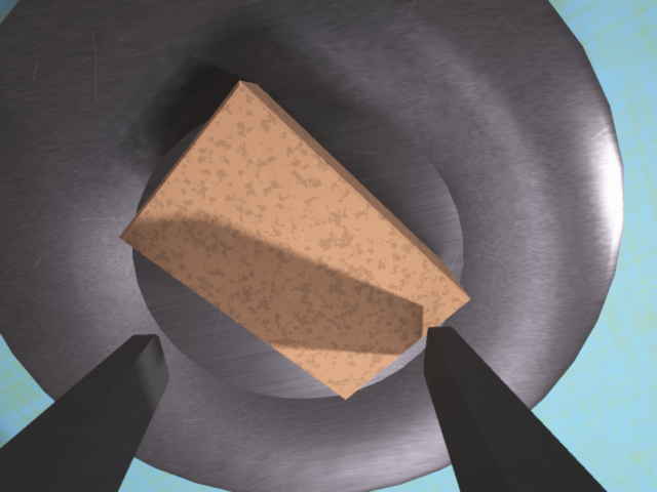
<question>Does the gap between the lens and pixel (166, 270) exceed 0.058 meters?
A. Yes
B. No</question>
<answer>A. Yes</answer>
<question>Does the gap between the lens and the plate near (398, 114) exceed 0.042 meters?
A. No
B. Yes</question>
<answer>B. Yes</answer>
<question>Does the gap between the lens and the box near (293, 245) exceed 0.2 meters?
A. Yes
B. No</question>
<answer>B. No</answer>
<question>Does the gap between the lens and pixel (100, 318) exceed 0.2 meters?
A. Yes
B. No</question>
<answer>B. No</answer>
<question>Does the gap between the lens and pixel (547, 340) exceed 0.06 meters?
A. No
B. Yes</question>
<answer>B. Yes</answer>
